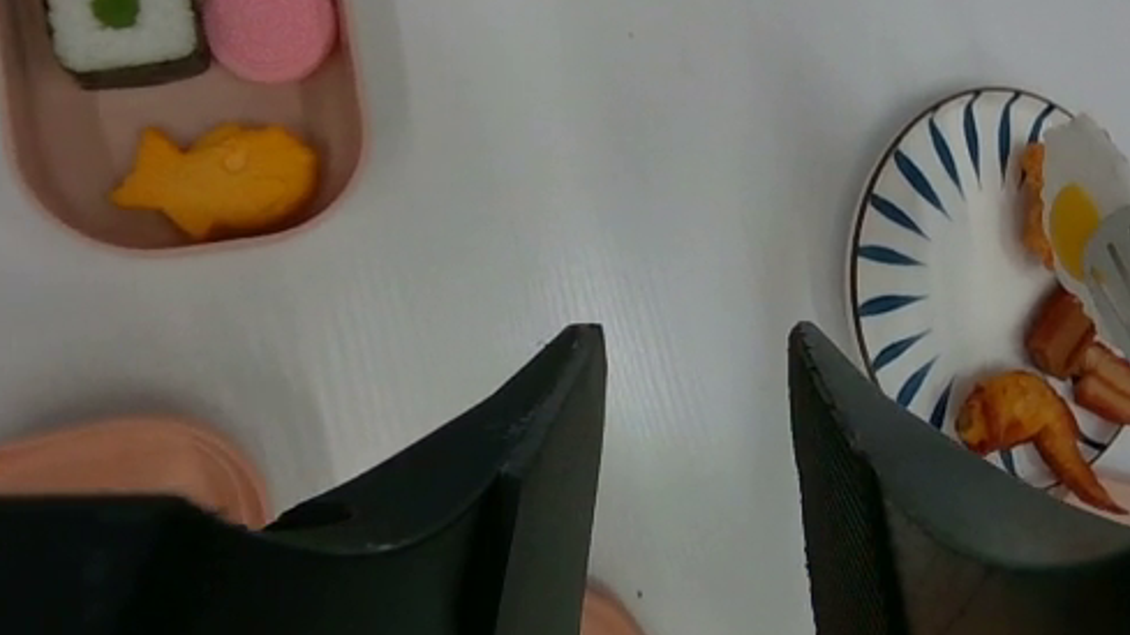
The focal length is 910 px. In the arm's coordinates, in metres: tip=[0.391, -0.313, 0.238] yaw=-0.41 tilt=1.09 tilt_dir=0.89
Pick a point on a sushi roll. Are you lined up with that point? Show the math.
Sushi roll: at (121, 8)
Where the gripper would land if lowered vertically: (439, 358)
Offset right in the image ≈ -0.110 m
Offset up in the image ≈ 0.109 m
Image right, in the arm's axes = (cos(yaw), sin(yaw)) = (cos(-0.41), sin(-0.41)) = (0.917, -0.399)
Image up, in the arm's axes = (-sin(yaw), cos(yaw)) = (0.399, 0.917)
Move = offset right · image right + offset up · image up = -0.110 · (0.917, -0.399) + 0.109 · (0.399, 0.917) = (-0.057, 0.144) m
New position = tip + move = (0.391, -0.313) + (-0.057, 0.144) = (0.334, -0.169) m
Length of the move = √((-0.057)² + 0.144²) = 0.155 m
Lined up (within 0.02 m)? 0.155 ≥ 0.02, so no
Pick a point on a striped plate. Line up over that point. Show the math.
Striped plate: at (946, 287)
Where the gripper would land if lowered vertically: (439, 358)
Offset right in the image ≈ 0.241 m
Offset up in the image ≈ 0.034 m
Image right, in the arm's axes = (cos(yaw), sin(yaw)) = (cos(-0.41), sin(-0.41)) = (0.917, -0.399)
Image up, in the arm's axes = (-sin(yaw), cos(yaw)) = (0.399, 0.917)
Move = offset right · image right + offset up · image up = 0.241 · (0.917, -0.399) + 0.034 · (0.399, 0.917) = (0.235, -0.065) m
New position = tip + move = (0.391, -0.313) + (0.235, -0.065) = (0.626, -0.378) m
Length of the move = √(0.235² + (-0.065)²) = 0.244 m
Lined up before moving (within 0.02 m)? 0.244 ≥ 0.02, so no
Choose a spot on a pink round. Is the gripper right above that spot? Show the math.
Pink round: at (269, 10)
Where the gripper would land if lowered vertically: (439, 358)
Offset right in the image ≈ -0.068 m
Offset up in the image ≈ 0.118 m
Image right, in the arm's axes = (cos(yaw), sin(yaw)) = (cos(-0.41), sin(-0.41)) = (0.917, -0.399)
Image up, in the arm's axes = (-sin(yaw), cos(yaw)) = (0.399, 0.917)
Move = offset right · image right + offset up · image up = -0.068 · (0.917, -0.399) + 0.118 · (0.399, 0.917) = (-0.015, 0.135) m
New position = tip + move = (0.391, -0.313) + (-0.015, 0.135) = (0.376, -0.178) m
Length of the move = √((-0.015)² + 0.135²) = 0.136 m
Lined up (within 0.02 m)? 0.136 ≥ 0.02, so no
